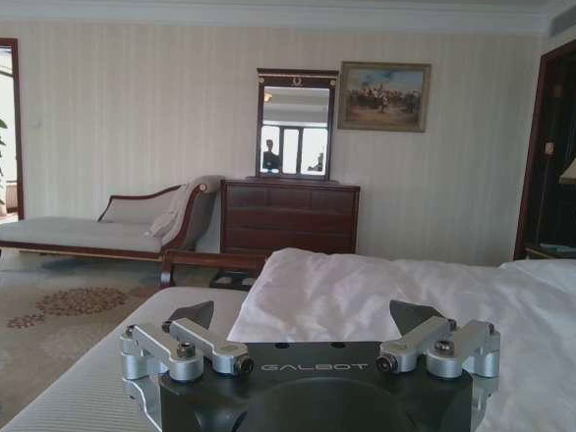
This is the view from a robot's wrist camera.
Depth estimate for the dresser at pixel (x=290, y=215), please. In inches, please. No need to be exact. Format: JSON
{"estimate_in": 127}
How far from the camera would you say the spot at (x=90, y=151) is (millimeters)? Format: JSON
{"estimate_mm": 3678}
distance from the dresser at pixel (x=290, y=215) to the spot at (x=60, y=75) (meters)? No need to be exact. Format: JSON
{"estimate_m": 2.56}
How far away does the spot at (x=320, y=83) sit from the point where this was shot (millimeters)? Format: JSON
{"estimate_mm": 3500}
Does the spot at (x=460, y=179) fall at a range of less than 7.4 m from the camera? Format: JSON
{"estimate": true}
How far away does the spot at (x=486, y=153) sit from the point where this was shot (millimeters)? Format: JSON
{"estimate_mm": 3579}
